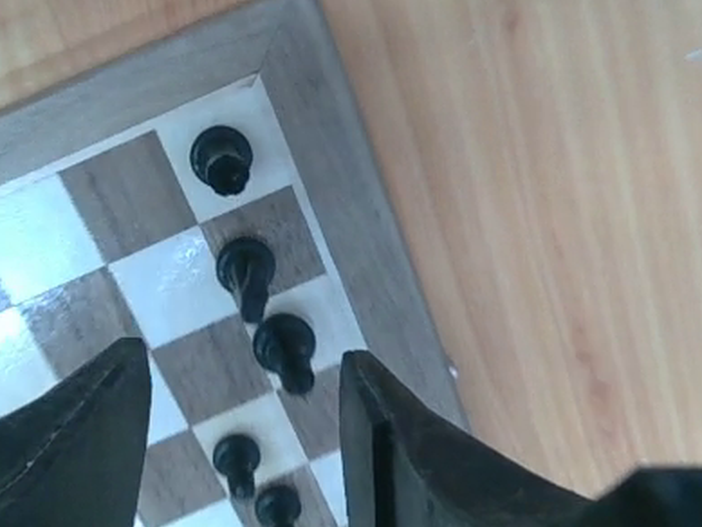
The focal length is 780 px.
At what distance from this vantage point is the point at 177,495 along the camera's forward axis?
0.835ft

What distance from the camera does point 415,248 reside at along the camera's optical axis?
27.2cm

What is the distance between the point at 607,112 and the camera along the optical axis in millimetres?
272

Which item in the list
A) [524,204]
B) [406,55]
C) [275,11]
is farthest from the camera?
[524,204]

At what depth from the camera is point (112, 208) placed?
0.218 meters

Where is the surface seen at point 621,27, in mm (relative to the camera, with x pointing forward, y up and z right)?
(263, 77, 88)

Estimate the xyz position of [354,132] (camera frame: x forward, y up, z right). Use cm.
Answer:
(22.8, 3.8, 0.0)

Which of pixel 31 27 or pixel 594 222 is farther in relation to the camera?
pixel 594 222

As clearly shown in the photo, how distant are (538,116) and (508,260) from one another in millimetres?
51

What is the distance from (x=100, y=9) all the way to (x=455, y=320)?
16.0cm

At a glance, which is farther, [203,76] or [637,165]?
[637,165]

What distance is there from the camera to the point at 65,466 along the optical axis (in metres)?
0.085

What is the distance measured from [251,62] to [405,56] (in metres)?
0.057

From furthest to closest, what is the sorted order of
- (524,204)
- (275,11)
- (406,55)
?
(524,204)
(406,55)
(275,11)

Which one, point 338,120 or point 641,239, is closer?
point 338,120

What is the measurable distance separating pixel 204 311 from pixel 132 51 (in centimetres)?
7.9

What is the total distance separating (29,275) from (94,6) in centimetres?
8.2

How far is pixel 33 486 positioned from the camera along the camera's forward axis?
0.076 meters

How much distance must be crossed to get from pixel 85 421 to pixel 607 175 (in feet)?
0.741

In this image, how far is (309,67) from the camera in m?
0.219

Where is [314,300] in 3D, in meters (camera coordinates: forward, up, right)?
(0.243, -0.012, -0.012)

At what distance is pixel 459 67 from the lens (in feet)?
0.835

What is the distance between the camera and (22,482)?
0.077 metres
